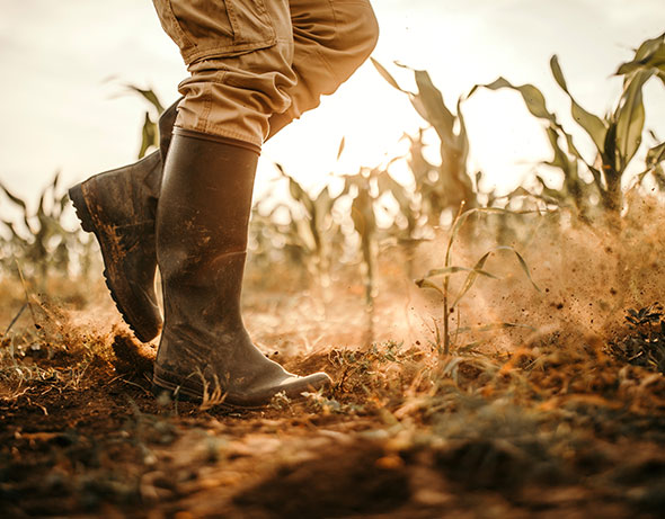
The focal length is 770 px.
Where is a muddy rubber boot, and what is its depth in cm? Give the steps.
Pixel: (212, 279)
Opposite edges: (194, 133), (225, 408)
Apparent size = √((225 − 194)² + (408 − 133)²) = 277 px
Physical size ≈ 48.3 cm
Distance = focal length × physical size ÷ apparent size = 770 × 48.3 ÷ 277 = 134.3 cm
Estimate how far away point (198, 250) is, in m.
1.334
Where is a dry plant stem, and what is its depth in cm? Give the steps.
Pixel: (448, 283)
Opposite edges: (443, 354), (462, 200)
Apparent size = √((462 − 443)² + (354 − 200)²) = 155 px
Physical size ≈ 26.3 cm
Distance = focal length × physical size ÷ apparent size = 770 × 26.3 ÷ 155 = 130.7 cm
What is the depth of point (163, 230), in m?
1.346
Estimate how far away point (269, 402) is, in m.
1.346
